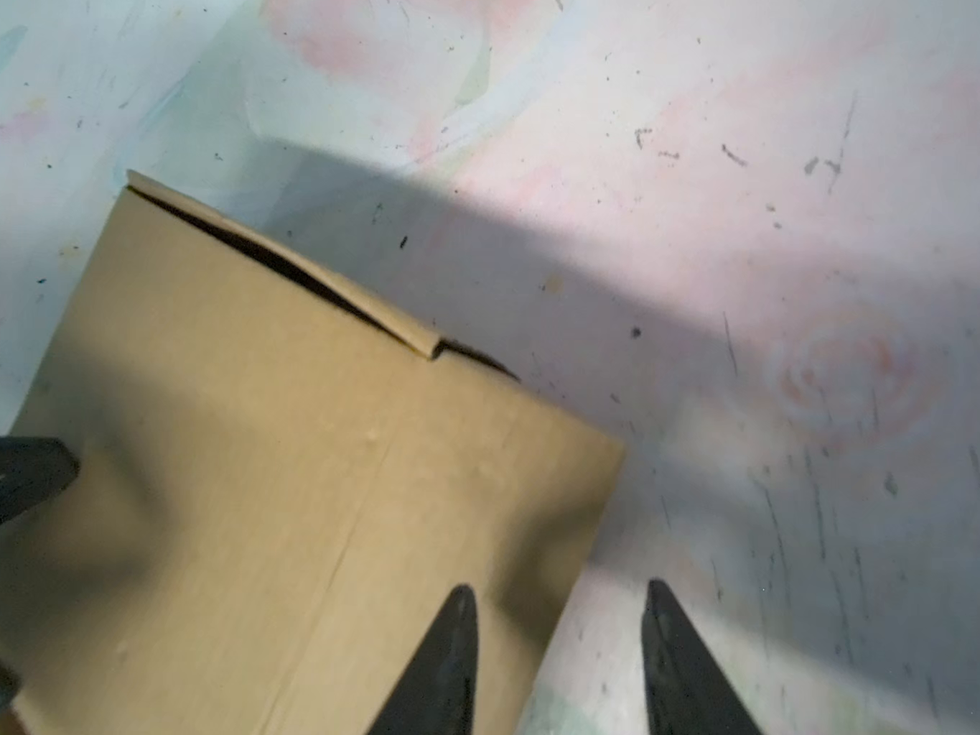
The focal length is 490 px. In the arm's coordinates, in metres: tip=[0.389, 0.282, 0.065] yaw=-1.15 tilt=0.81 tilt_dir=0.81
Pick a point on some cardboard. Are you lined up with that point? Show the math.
Cardboard: pixel (322, 468)
Where the gripper would land if lowered straight down: (559, 602)
Error right in the picture ≈ -0.059 m
Error up in the picture ≈ 0.025 m
Picture right, in the arm's axes = (cos(yaw), sin(yaw)) = (cos(-1.15), sin(-1.15)) = (0.408, -0.913)
Picture up, in the arm's axes = (-sin(yaw), cos(yaw)) = (0.913, 0.408)
Move = error right × picture right + error up × picture up = -0.059 × (0.408, -0.913) + 0.025 × (0.913, 0.408) = (-0.001, 0.064) m
Target = tip + move = (0.389, 0.282) + (-0.001, 0.064) = (0.388, 0.346) m
Distance to move = √((-0.001)² + 0.064²) = 0.064 m
Lined up (within 0.02 m)? 0.064 ≥ 0.02, so no
